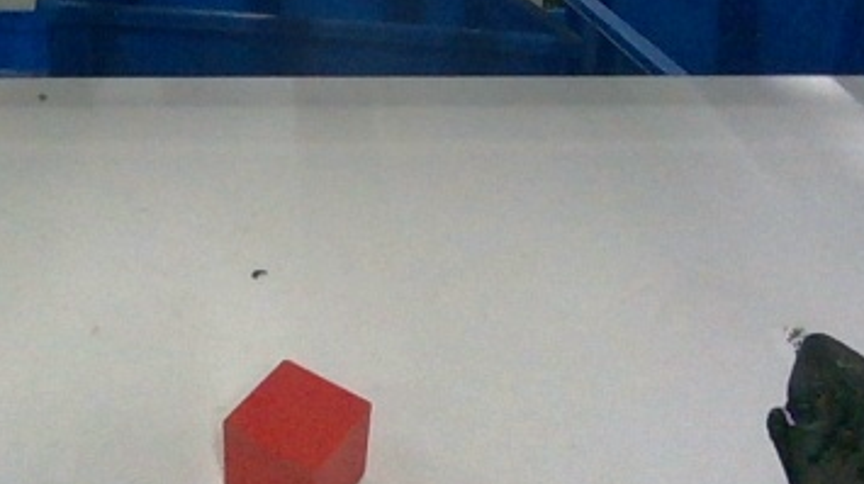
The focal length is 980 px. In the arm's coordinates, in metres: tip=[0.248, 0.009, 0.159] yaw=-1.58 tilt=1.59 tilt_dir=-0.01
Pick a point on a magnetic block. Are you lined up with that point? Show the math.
Magnetic block: pixel (298, 446)
Going straight down, the gripper lands: below the picture
Error right in the picture ≈ -0.006 m
Error up in the picture ≈ 0.140 m
Picture right, in the arm's axes = (cos(yaw), sin(yaw)) = (cos(-1.58), sin(-1.58)) = (-0.009, -1.000)
Picture up, in the arm's axes = (-sin(yaw), cos(yaw)) = (1.000, -0.009)
Move = error right · picture right + error up · picture up = -0.006 · (-0.009, -1.000) + 0.140 · (1.000, -0.009) = (0.140, 0.005) m
New position = tip + move = (0.248, 0.009) + (0.140, 0.005) = (0.388, 0.014) m
Distance to move = √(0.140² + 0.005²) = 0.140 m
Lined up (within 0.02 m)? 0.140 ≥ 0.02, so no
